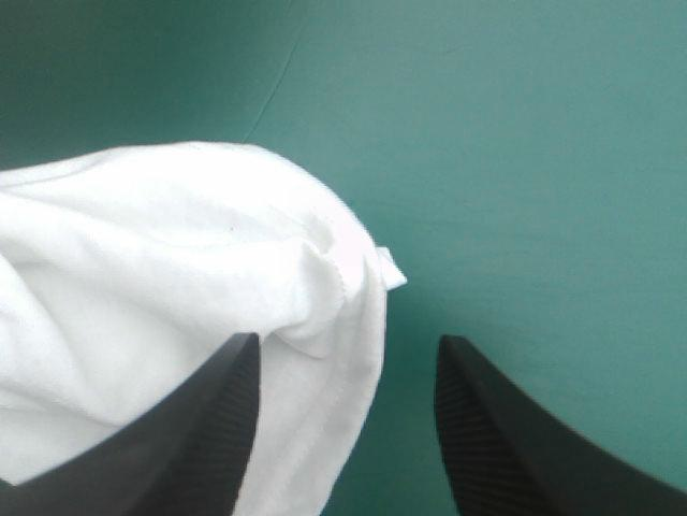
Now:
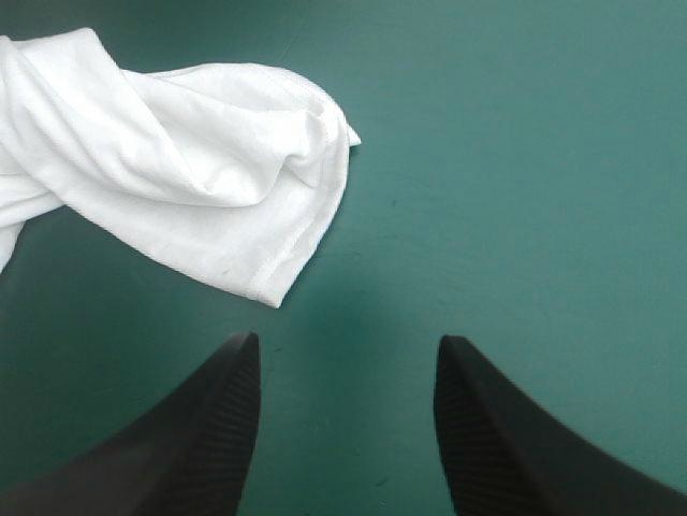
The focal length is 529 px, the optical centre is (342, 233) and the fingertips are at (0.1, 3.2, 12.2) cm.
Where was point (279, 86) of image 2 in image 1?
[251, 189]
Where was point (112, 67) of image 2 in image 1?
out of view
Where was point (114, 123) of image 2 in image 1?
out of view
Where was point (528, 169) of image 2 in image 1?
out of view
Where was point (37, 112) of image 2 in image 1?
out of view
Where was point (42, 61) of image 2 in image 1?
out of view
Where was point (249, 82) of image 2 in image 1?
[194, 183]
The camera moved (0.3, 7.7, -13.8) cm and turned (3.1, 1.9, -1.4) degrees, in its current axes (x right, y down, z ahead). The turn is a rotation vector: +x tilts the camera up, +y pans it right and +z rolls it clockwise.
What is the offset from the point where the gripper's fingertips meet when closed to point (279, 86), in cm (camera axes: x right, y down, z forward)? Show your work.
Same point in image 1: (251, 189)
Lens distortion: small
Corrected for the turn = (251, 189) rotated by (-3.1, -1.9, 1.4) degrees = (234, 215)
Disparity in y = 215 - 86 = 129 px
Pixels from centre = 215 - 233 = -18 px
Depth = (focal length * move down - pixels from centre * move ahead) / disparity = (529 * 7.7 - (-18) * (-13.8)) / 129 = (4073.3 - 248.4) / 129 = 3824.9 / 129 = 29.7 cm
Right of the camera = (x - centre x) * depth / focal length = (279 - 342) * 29.7 / 529 = -3.5 cm
Down from the camera = (y - centre y) * depth / focal length = (86 - 233) * 29.7 / 529 = -8.3 cm
Offset = (right, down, depth) - fingertips = (-3.5, -8.3, 29.7) - (0.1, 3.2, 12.2) = (-3.6, -11.5, 17.5) cm
Would the fingertips close on that exact spot? no
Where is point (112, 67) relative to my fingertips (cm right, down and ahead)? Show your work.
Same point in image 1: out of view, so can't triangulate
Depth: about 28.0 cm
Right of the camera: about -12.0 cm
Down from the camera: about -8.7 cm
Offset = (right, down, depth) - fingertips = (-12.0, -8.7, 28.0) - (0.1, 3.2, 12.2) = (-12.1, -11.9, 15.8) cm
Would the fingertips close on that exact spot? no
